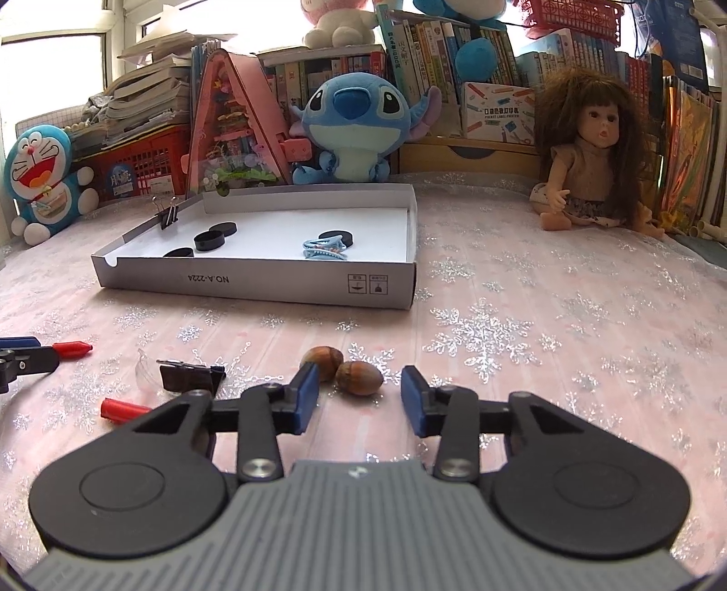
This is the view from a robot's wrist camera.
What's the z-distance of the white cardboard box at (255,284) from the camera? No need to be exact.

236 mm

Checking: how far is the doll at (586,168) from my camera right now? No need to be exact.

370 mm

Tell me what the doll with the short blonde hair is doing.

The doll's hair is actually long and brown, and it is sitting on the table.

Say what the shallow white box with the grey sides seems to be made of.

It seems to be made of cardboard.

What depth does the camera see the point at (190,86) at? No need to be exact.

482 mm

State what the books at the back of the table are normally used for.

Reading

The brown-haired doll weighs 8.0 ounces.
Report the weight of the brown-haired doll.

The brown-haired doll weighs 8.0 ounces.

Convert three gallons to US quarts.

12 quarts

